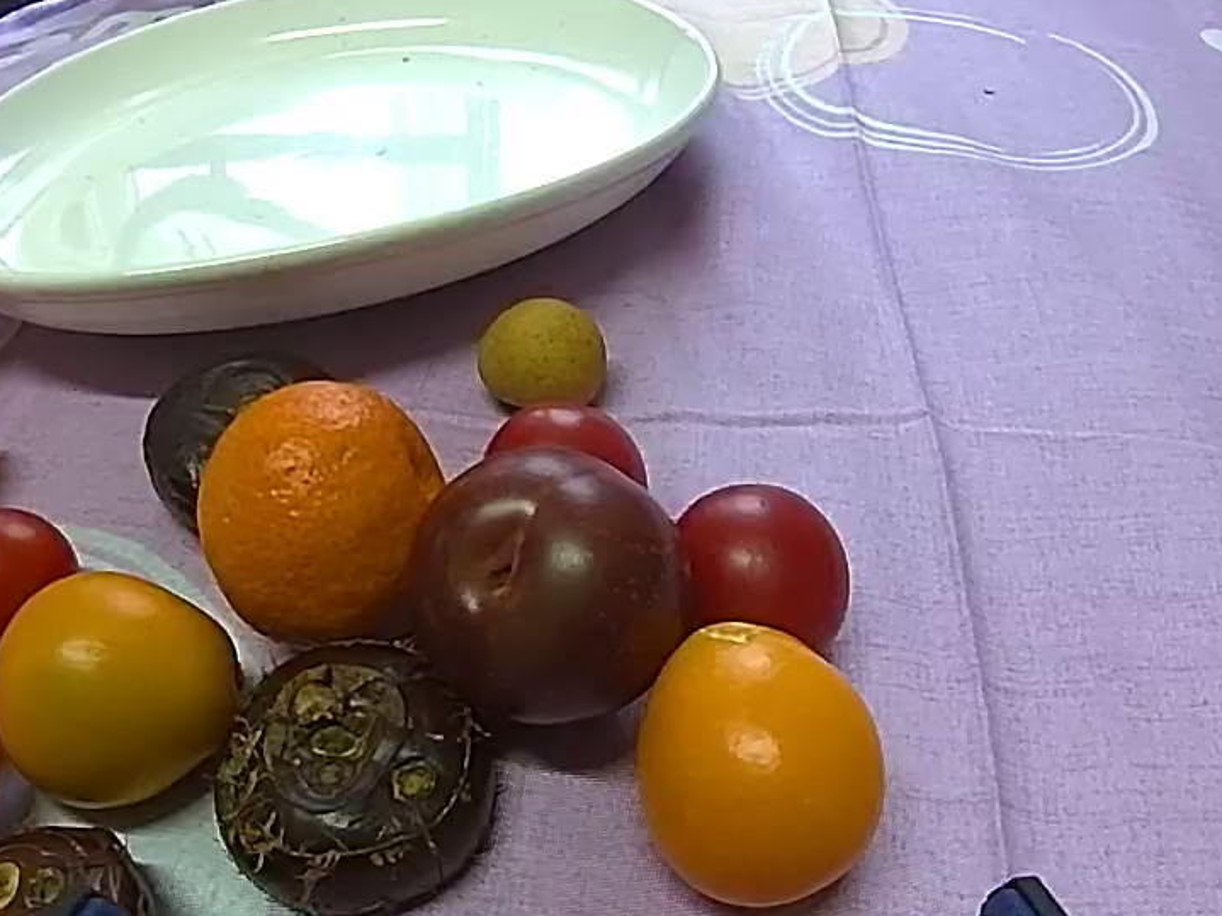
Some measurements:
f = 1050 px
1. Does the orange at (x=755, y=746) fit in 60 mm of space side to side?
yes
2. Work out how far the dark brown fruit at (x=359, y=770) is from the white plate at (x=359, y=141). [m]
0.24 m
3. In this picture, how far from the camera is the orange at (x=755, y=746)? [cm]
13 cm
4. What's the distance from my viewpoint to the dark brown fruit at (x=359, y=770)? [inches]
6 in
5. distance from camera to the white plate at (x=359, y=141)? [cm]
31 cm
